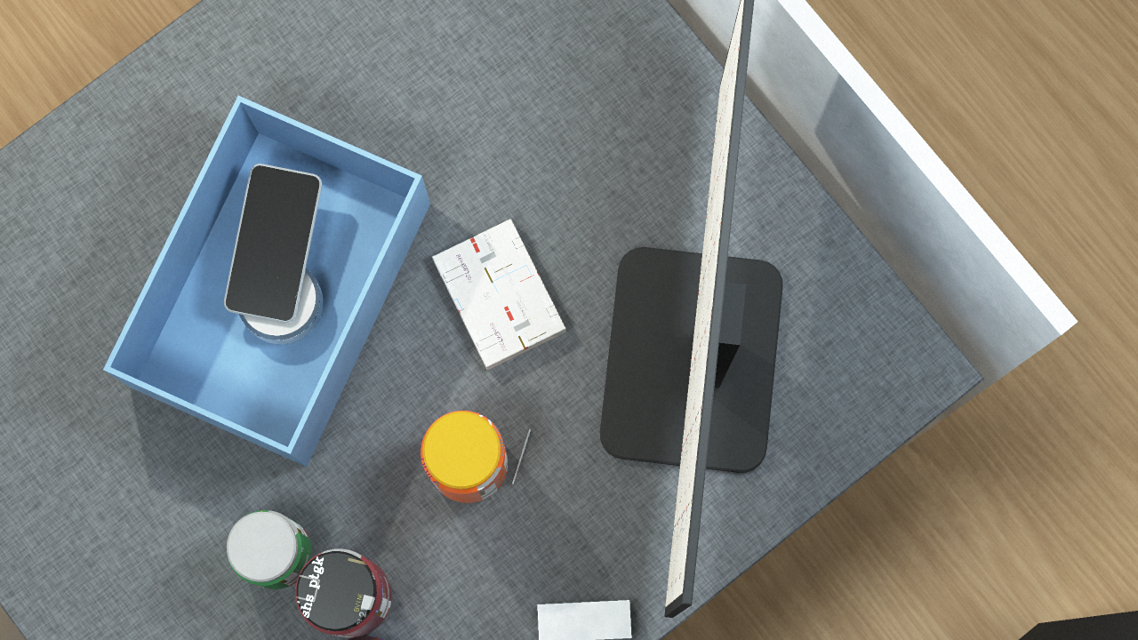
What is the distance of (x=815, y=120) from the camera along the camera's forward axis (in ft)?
6.853

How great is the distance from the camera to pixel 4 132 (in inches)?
111.54

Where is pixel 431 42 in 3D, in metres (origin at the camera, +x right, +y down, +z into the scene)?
(-0.145, -0.292, 2.158)

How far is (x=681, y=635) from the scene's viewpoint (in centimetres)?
271.0

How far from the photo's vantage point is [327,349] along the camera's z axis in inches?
82.60

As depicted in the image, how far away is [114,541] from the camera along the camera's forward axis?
206.8cm

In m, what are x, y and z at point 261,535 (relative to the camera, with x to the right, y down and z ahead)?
(-0.294, 0.207, 1.965)

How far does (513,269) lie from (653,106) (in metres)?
0.231

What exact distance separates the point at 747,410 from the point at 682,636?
71.2 cm

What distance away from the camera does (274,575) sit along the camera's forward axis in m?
1.958

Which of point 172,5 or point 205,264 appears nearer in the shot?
point 205,264

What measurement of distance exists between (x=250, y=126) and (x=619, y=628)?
0.632 meters

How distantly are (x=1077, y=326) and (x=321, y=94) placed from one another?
1.167 m

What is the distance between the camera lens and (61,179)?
6.999 feet

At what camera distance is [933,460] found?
2.750 metres

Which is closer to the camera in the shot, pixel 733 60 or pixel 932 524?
pixel 733 60

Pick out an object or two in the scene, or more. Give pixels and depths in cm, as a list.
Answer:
- monitor [667, 343]: 209.1 cm
- block [585, 620]: 203.3 cm
